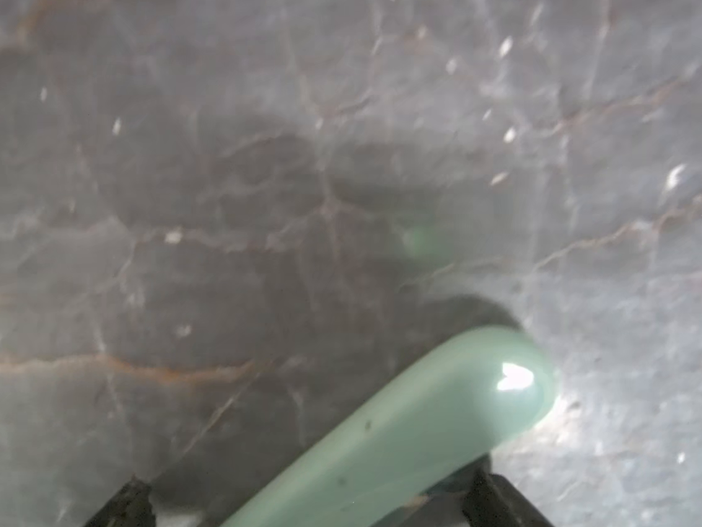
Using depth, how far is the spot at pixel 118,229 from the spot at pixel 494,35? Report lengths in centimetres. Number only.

8

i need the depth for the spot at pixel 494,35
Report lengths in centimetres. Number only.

8

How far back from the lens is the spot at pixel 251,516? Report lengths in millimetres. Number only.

90

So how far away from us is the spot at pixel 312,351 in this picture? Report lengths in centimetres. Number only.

9

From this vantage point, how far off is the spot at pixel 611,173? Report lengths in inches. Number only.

3

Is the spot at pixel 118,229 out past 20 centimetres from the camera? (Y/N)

N

